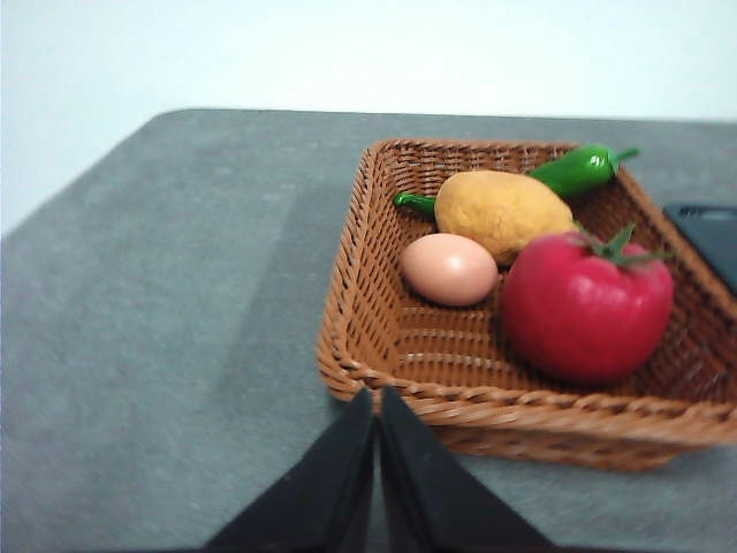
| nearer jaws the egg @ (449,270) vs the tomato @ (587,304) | the tomato |
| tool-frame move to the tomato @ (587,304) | 9.4 cm right / 2.3 cm down / 11.2 cm forward |
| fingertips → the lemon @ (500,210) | 23.8 cm |
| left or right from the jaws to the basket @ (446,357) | right |
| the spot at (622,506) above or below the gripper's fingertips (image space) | below |
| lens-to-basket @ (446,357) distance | 29.2 cm |
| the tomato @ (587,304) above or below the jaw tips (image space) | above |
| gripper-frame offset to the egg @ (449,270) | 4.2 cm right / 3.3 cm down / 18.5 cm forward |
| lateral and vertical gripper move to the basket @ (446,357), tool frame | 3.8 cm right / 7.4 cm down |
